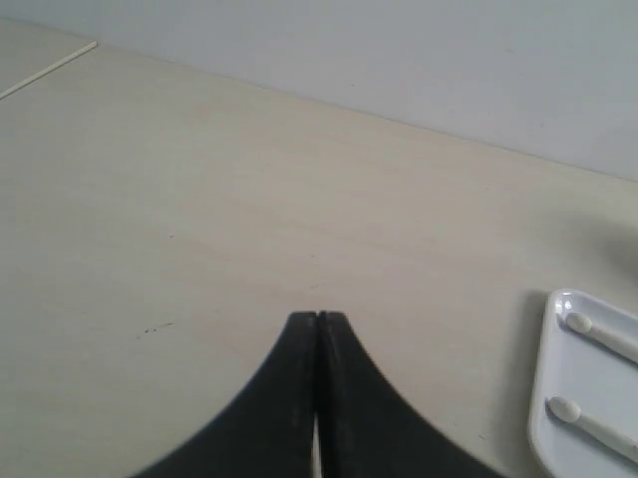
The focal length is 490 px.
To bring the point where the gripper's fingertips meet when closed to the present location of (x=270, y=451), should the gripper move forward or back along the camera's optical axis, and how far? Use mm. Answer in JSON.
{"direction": "back", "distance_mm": 57}

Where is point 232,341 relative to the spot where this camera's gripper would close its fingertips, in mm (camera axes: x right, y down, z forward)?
(-55, 48, 195)

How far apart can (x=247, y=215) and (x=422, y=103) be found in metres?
0.350

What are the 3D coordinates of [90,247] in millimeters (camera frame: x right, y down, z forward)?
(-163, 23, 357)

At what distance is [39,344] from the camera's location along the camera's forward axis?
287 millimetres

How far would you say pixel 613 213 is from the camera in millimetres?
572

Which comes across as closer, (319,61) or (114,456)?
(114,456)

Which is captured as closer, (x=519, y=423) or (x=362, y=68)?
(x=519, y=423)

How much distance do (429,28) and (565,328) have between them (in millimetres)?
391

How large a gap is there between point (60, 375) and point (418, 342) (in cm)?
22.5

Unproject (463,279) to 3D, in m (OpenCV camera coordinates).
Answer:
(0.125, 0.054, 0.417)

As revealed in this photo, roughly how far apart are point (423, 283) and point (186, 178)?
0.758 feet

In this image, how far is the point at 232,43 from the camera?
654 mm

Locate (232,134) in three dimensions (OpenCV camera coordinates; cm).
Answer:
(-9.2, -9.0, 54.2)

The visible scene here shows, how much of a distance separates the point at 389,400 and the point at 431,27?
0.605m

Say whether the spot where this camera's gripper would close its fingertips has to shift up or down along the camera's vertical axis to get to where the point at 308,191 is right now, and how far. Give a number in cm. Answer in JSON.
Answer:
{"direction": "up", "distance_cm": 5.6}

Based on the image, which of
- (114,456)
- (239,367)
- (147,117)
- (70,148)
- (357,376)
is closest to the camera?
(357,376)

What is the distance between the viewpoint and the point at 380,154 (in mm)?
581

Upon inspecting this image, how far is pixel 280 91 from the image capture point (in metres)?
0.681

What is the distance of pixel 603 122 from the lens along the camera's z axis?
2.112 feet

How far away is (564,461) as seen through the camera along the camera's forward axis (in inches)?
11.50

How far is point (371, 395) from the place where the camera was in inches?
3.12

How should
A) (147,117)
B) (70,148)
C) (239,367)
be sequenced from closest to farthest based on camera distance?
(239,367), (70,148), (147,117)

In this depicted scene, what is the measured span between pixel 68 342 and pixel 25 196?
0.508 ft

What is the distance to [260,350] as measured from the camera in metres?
0.313

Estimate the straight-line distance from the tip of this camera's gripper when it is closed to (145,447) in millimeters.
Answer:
181

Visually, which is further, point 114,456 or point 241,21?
point 241,21
